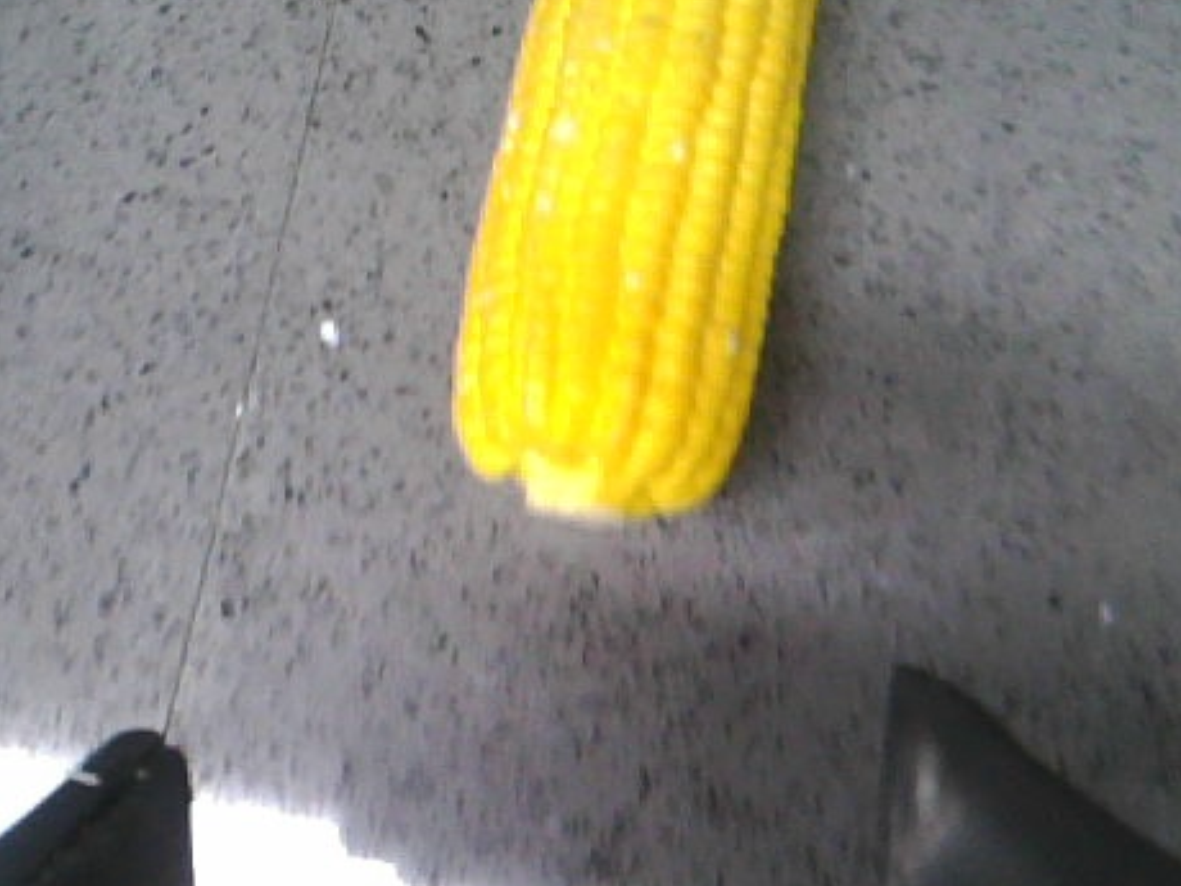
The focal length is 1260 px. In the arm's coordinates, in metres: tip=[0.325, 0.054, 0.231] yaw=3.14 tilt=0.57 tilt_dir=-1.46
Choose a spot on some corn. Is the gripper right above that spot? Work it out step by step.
Corn: at (640, 188)
Going straight down, the gripper lands at: (597, 772)
Offset right in the picture ~ 0.012 m
Offset up in the picture ~ 0.091 m
Picture right, in the arm's axes = (cos(yaw), sin(yaw)) = (cos(3.14), sin(3.14)) = (-1.000, 0.002)
Picture up, in the arm's axes = (-sin(yaw), cos(yaw)) = (-0.002, -1.000)
Move = offset right * picture right + offset up * picture up = 0.012 * (-1.000, 0.002) + 0.091 * (-0.002, -1.000) = (-0.012, -0.091) m
New position = tip + move = (0.325, 0.054) + (-0.012, -0.091) = (0.313, -0.037) m
Length of the move = sqrt((-0.012)**2 + (-0.091)**2) = 0.092 m
Lined up (within 0.02 m)? 0.092 >= 0.02, so no
